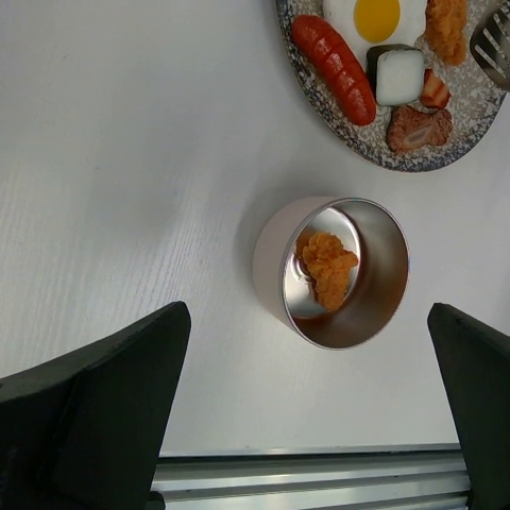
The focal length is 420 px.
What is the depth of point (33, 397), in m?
0.067
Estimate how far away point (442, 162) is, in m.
0.391
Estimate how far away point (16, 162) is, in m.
0.245
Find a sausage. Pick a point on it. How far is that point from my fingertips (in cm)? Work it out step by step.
Where the fingertips would meet: at (311, 312), depth: about 14.9 cm
Sausage: at (317, 39), depth: about 29.6 cm
Forward = object depth - fingertip depth = 29.6 - 14.9 = 14.7 cm
Right of the fingertips: about 0.2 cm
Down from the fingertips: about -17.7 cm
Distance = sqrt(forward^2 + right^2 + down^2) = sqrt(14.7^2 + 0.2^2 + (-17.7)^2) = 23.0 cm
